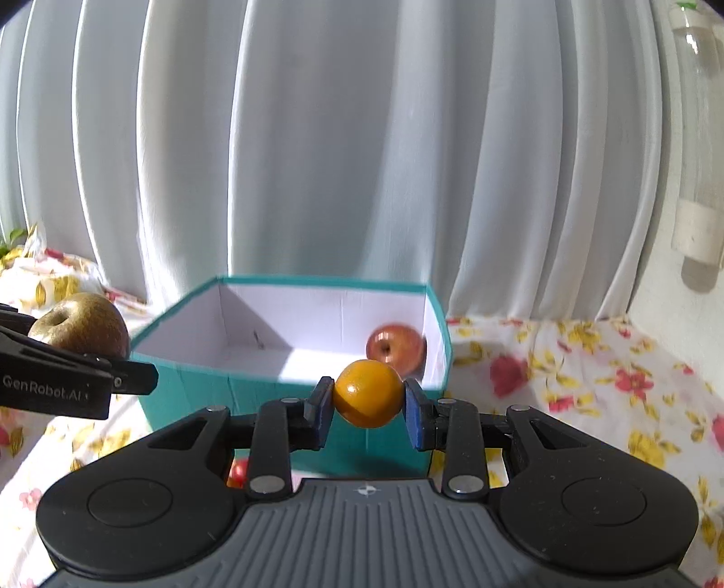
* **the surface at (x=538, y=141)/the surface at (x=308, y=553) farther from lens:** surface at (x=538, y=141)
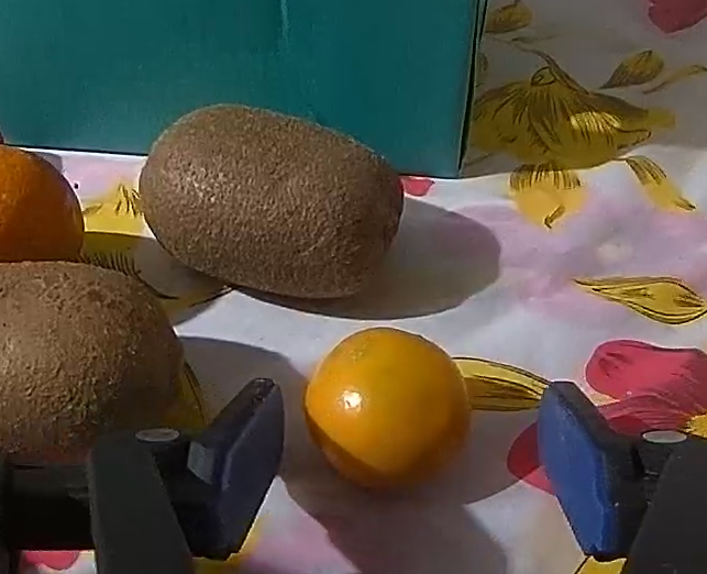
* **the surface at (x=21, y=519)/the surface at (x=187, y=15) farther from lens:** surface at (x=187, y=15)
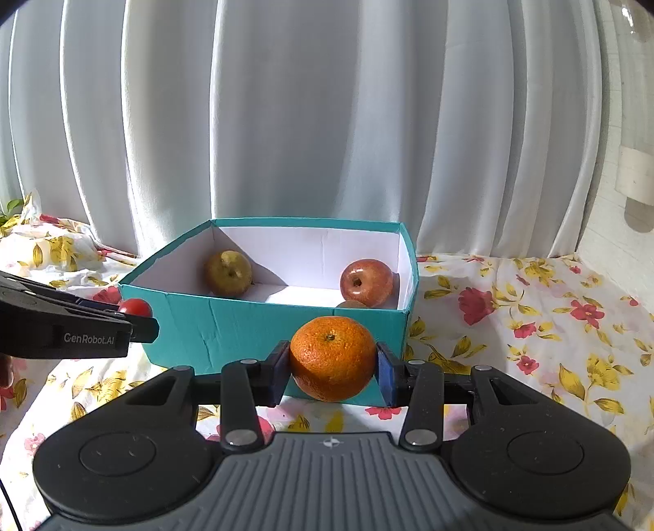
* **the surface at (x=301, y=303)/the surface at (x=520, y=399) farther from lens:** surface at (x=301, y=303)
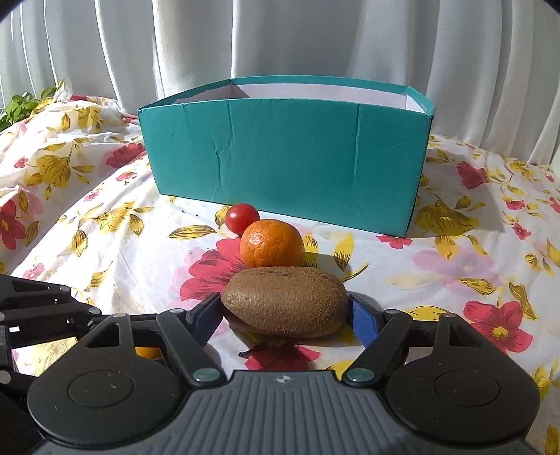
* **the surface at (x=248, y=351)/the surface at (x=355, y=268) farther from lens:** surface at (x=355, y=268)
